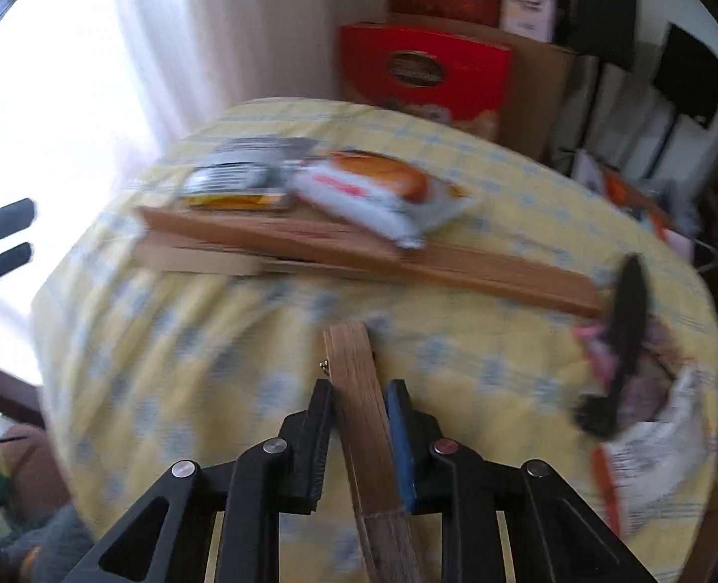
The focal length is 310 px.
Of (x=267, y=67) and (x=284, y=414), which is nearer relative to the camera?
(x=284, y=414)

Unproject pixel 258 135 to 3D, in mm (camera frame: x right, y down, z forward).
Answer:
(-97, -154, 259)

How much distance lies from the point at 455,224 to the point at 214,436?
0.563ft

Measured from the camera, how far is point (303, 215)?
0.589ft

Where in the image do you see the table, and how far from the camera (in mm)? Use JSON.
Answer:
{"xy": [177, 337], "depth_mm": 139}

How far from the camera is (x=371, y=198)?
0.455 ft

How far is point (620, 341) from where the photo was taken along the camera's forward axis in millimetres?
111

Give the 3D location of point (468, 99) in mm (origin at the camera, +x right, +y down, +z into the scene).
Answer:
(189, -337, 432)

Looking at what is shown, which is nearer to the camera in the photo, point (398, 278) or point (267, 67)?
point (398, 278)

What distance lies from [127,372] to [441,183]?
20.5 centimetres

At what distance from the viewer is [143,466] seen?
9.8 centimetres

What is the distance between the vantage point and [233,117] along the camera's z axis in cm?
30.5

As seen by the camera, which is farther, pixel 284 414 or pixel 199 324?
pixel 199 324

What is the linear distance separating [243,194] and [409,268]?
11.4 cm

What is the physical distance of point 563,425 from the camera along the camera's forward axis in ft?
0.346

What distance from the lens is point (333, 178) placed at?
0.150 metres

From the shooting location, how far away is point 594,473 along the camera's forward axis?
0.089 meters

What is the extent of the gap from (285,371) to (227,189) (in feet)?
0.410

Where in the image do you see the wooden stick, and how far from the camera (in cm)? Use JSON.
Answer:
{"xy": [361, 412], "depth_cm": 10.8}
